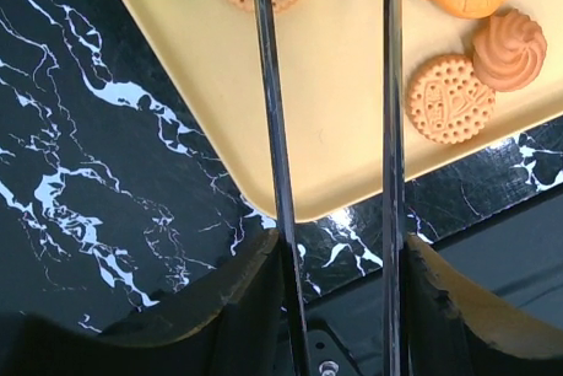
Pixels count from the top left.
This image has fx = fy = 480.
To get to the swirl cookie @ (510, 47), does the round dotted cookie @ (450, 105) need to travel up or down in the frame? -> up
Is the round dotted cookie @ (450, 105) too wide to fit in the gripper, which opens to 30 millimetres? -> Yes
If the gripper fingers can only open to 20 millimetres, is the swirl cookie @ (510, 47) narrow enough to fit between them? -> No
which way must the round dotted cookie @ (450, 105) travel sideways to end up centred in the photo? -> left
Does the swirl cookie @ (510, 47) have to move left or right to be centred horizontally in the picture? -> left
